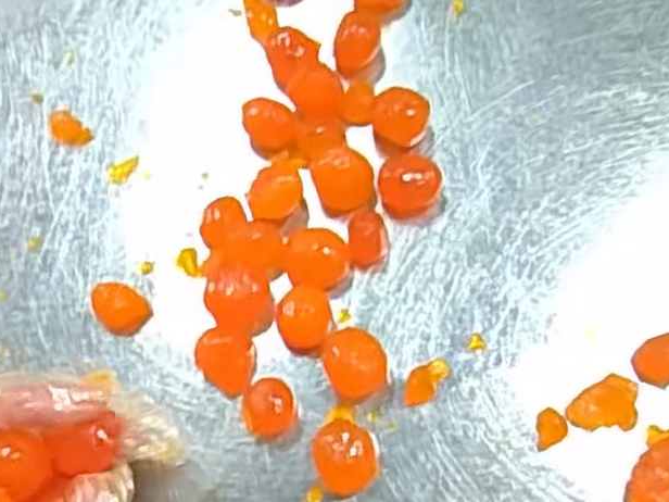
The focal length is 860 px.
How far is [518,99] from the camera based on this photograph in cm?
46.0

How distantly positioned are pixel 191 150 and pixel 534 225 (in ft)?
0.60

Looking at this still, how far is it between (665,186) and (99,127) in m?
0.30

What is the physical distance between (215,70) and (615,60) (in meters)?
0.22

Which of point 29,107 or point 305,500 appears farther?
point 29,107

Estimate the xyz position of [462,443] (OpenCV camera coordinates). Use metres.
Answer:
(0.059, 0.089, 0.397)

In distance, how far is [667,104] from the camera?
17.74 inches

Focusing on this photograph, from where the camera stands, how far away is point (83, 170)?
0.46m

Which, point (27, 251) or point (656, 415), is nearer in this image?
point (656, 415)

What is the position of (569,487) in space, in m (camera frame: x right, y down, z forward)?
(0.107, 0.107, 0.389)

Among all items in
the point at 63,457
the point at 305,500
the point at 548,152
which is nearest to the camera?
the point at 63,457

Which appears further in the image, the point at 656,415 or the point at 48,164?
the point at 48,164

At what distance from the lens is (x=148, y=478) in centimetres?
40.2

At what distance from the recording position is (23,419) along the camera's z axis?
1.134 ft

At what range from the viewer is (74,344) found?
0.43 m

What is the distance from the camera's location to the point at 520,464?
0.39m

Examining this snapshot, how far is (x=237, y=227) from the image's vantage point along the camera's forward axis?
42.8cm

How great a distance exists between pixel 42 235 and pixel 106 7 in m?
0.14

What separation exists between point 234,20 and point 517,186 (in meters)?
0.19

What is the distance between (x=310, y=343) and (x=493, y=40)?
7.75 inches

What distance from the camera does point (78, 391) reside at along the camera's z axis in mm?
350

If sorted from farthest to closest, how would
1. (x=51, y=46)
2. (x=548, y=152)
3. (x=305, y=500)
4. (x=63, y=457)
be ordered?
(x=51, y=46) → (x=548, y=152) → (x=305, y=500) → (x=63, y=457)

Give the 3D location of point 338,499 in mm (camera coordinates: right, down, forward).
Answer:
(2, 113, 393)
